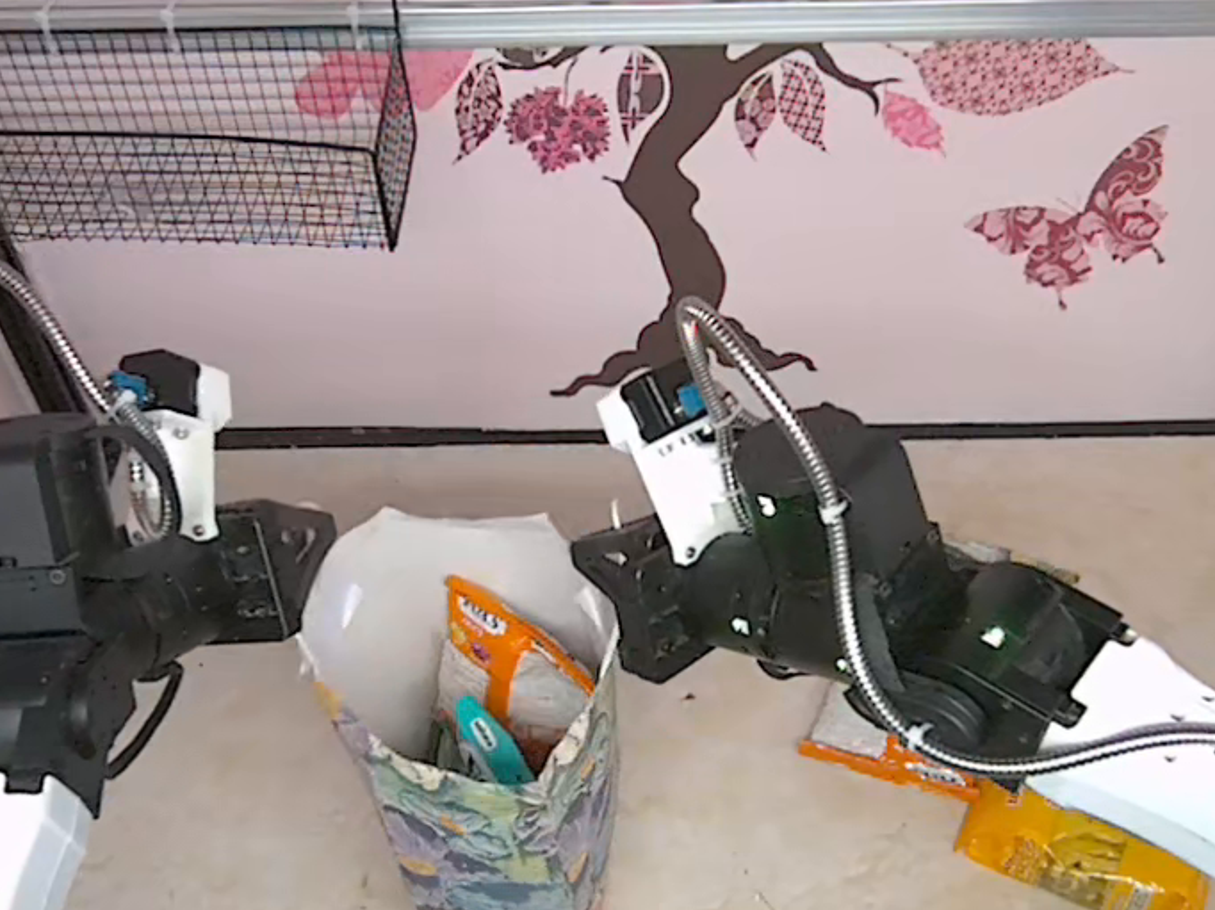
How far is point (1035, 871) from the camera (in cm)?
91.9
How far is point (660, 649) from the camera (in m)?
0.623
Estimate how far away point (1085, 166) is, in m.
1.086
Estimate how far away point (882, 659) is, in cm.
53.6
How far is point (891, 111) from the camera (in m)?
1.040
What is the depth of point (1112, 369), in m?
1.238
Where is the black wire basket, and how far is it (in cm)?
(241, 145), 81.9 cm
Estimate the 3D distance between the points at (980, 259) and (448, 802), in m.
0.721
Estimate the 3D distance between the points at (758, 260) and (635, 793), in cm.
48.4
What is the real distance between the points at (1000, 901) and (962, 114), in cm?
61.7
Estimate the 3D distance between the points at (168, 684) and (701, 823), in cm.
46.5
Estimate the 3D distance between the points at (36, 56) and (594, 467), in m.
0.555
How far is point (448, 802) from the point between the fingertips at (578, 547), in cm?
15.8
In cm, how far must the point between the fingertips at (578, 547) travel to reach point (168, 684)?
22.2
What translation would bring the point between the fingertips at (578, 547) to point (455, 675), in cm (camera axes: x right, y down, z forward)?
-9.5, 8.8, 18.5
